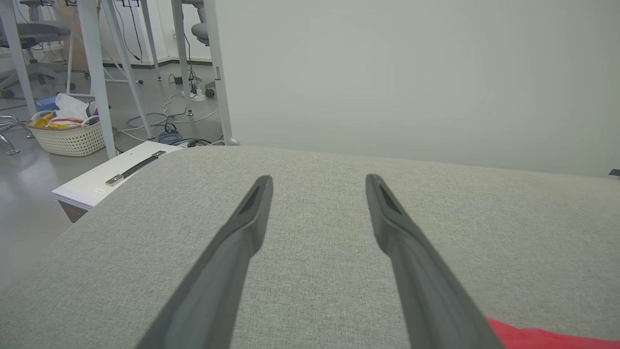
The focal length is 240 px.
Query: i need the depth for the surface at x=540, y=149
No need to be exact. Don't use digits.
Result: six hundred fifteen millimetres
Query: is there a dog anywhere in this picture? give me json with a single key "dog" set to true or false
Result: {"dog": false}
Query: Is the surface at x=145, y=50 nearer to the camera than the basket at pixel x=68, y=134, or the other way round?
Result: the basket at pixel x=68, y=134
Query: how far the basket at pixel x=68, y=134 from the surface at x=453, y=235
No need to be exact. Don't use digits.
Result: one thousand four hundred twenty-eight millimetres
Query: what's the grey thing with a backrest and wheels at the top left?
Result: it's an office chair.
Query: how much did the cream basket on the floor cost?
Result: can't tell from the photo
